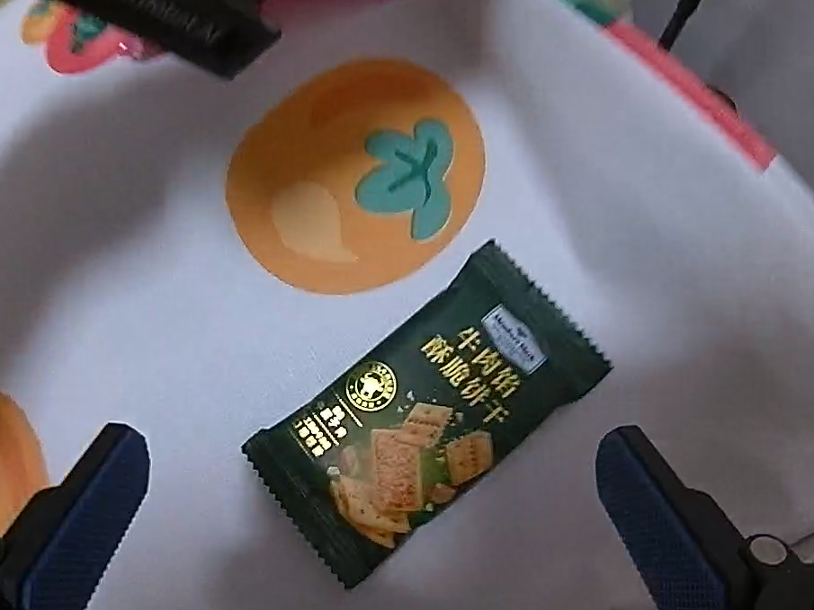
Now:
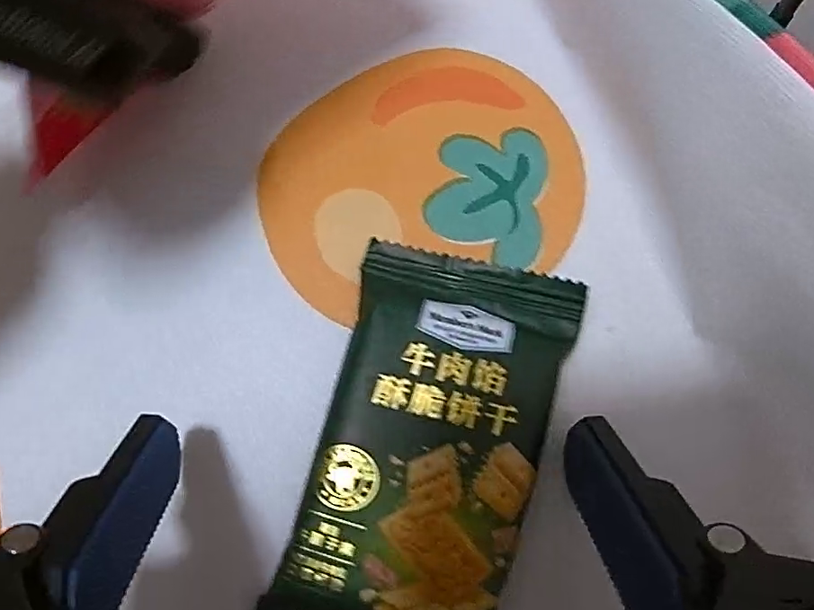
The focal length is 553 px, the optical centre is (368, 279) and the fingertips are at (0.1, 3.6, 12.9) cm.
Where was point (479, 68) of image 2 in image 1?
[392, 71]
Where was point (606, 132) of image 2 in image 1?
[499, 114]
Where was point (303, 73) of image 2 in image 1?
[252, 90]
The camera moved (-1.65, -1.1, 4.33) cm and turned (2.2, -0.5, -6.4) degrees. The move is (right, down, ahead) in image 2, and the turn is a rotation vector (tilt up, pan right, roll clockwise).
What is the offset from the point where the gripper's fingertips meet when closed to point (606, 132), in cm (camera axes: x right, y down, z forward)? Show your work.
Same point in image 1: (499, 114)
Lens distortion: too large to triangulate
Depth by eye: about 13.0 cm
Right of the camera: about 6.2 cm
Down from the camera: about -3.8 cm
From the fingertips = (right, down, depth) - fingertips = (6.2, -3.8, 13.0) - (0.1, 3.6, 12.9) = (6.1, -7.4, 0.1) cm
Between the fingers? no
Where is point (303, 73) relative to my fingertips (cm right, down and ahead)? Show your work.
Same point in image 1: (252, 90)
Lens distortion: too large to triangulate
Depth by eye: about 15.1 cm
Right of the camera: about -1.9 cm
Down from the camera: about -6.0 cm
From the fingertips = (right, down, depth) - fingertips = (-1.9, -6.0, 15.1) - (0.1, 3.6, 12.9) = (-2.0, -9.6, 2.2) cm
Between the fingers? no
